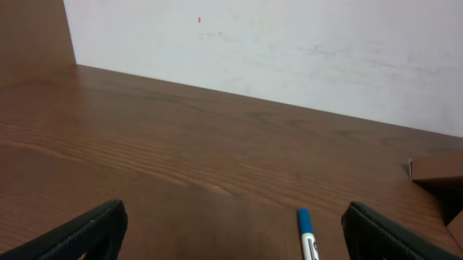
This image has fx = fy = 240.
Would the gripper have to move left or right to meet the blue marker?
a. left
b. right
b. right
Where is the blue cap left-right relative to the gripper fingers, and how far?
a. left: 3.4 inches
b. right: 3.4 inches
b. right: 3.4 inches
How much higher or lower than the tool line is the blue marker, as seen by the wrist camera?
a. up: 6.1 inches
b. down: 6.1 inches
b. down: 6.1 inches
